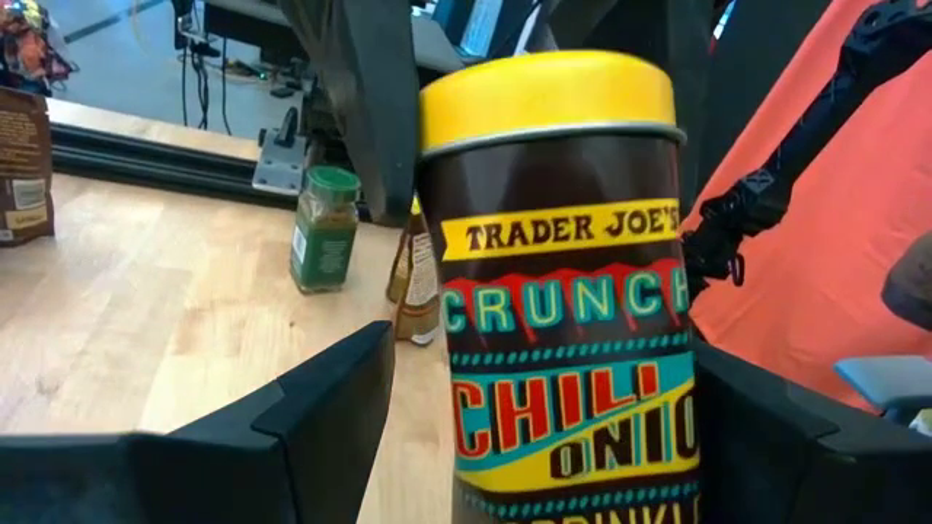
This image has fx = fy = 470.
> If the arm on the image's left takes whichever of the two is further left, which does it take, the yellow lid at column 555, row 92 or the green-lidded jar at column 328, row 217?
the green-lidded jar
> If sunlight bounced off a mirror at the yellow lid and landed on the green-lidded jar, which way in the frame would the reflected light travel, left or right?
left
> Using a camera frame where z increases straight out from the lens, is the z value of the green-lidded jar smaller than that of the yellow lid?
no
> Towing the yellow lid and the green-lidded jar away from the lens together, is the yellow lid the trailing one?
yes
